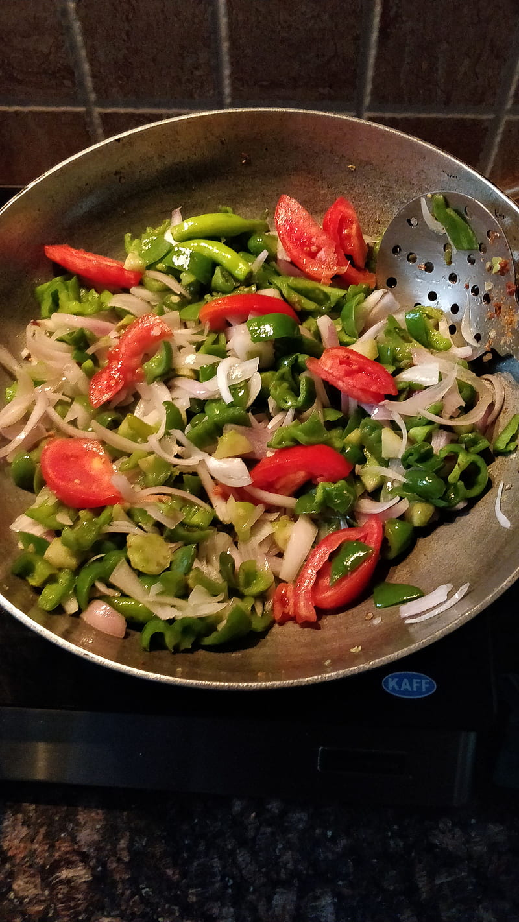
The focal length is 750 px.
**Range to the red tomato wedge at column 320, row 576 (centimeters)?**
35.7 cm, roughly.

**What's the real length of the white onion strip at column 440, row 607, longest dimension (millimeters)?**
Around 33 mm, longest side.

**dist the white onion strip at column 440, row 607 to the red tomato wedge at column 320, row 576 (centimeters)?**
About 5.7 cm.

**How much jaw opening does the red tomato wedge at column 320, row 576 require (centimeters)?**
3.0 cm, roughly.

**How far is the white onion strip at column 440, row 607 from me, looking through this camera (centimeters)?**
Somewhere near 33.7 cm.

